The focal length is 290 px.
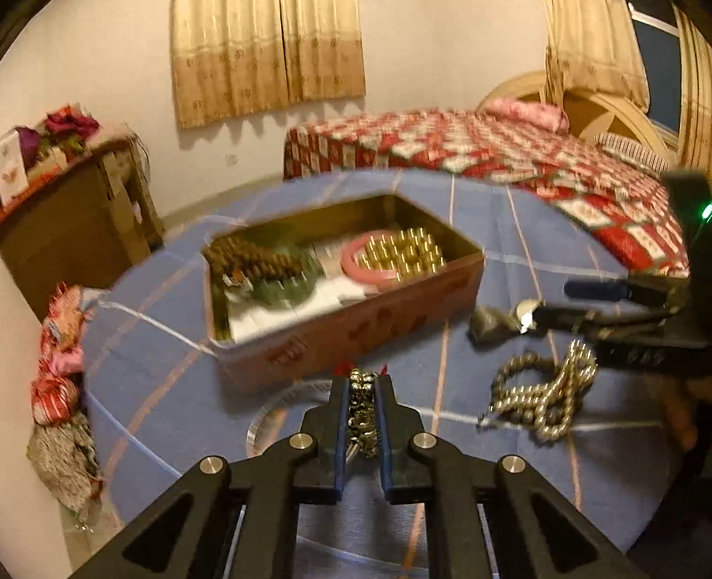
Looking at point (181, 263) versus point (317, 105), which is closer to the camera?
point (181, 263)

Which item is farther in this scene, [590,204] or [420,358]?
[590,204]

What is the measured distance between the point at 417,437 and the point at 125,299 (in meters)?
0.319

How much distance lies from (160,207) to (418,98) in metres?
2.506

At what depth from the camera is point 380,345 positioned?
0.197 m

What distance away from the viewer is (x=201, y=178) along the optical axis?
188.8 centimetres

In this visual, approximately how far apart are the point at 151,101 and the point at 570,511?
2.364m

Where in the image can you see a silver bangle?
[269,407]

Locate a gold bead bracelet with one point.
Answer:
(363, 413)

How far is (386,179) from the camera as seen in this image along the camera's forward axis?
0.451 meters

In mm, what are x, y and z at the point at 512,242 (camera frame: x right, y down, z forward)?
(179, -56, 300)

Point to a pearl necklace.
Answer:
(541, 394)

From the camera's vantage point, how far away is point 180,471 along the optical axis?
0.120m

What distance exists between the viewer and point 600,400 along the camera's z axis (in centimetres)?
13.8

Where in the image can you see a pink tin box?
(346, 332)

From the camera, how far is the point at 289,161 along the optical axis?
4.695ft

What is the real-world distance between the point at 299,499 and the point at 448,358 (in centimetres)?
15.1

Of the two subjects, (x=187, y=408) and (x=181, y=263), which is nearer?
(x=187, y=408)

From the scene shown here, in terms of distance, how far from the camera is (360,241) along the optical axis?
0.969 feet

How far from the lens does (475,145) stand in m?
0.682

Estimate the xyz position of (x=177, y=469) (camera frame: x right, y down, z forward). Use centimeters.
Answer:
(-10.3, 10.1, 12.0)
